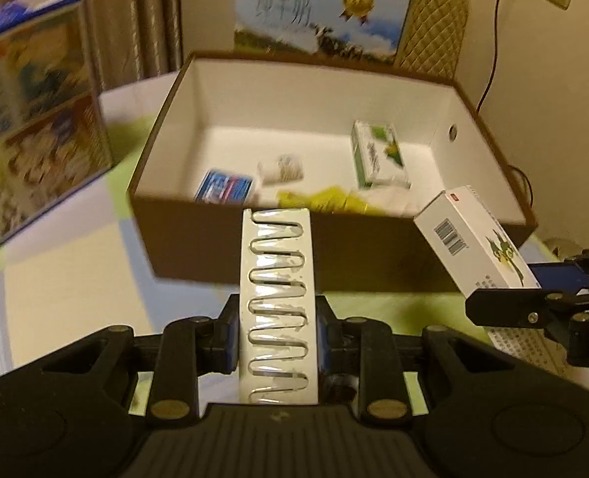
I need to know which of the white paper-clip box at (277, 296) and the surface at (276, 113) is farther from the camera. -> Looks like the surface at (276, 113).
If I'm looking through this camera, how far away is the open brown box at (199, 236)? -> Roughly 282 millimetres from the viewpoint.
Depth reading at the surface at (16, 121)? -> Depth: 268 millimetres.
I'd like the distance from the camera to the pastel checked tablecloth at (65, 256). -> I'd say 338 millimetres.
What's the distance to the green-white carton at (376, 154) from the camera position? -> The green-white carton at (376, 154) sits about 442 millimetres away.
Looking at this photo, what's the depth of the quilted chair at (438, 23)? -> I'd estimate 740 millimetres.
